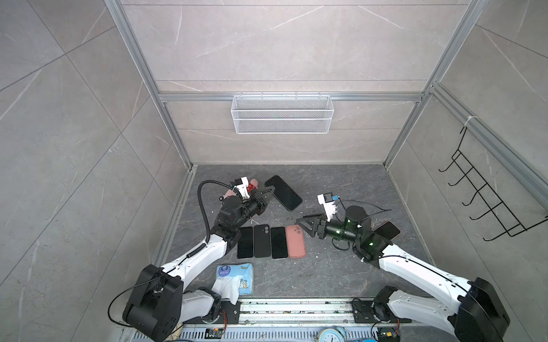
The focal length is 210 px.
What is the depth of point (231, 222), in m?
0.62
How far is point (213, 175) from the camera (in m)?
1.18
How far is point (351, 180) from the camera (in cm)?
116.3
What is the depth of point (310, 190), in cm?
111.3
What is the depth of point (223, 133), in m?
1.09
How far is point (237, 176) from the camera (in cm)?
117.3
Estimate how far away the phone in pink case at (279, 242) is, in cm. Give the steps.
True size ≈ 13.8 cm
Edge pixels: (278, 227), (280, 258)
Apparent size = √((280 − 278)² + (258 − 227)²) = 31 px
Distance from the camera = focal length × true size / apparent size = 210 × 13.8 / 31 = 93.5 cm
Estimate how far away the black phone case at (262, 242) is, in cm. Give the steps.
True size ≈ 13.4 cm
Edge pixels: (262, 227), (262, 257)
Apparent size = 257 − 227 = 30 px
Distance from the camera = focal length × true size / apparent size = 210 × 13.4 / 30 = 93.8 cm
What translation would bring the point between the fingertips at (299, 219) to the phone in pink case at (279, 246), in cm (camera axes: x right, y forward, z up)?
-7.2, 17.3, -15.2
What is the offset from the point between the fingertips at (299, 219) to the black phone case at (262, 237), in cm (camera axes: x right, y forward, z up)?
-14.7, 19.4, -11.7
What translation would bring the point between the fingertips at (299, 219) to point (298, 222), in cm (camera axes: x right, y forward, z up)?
-0.9, -3.4, -0.5
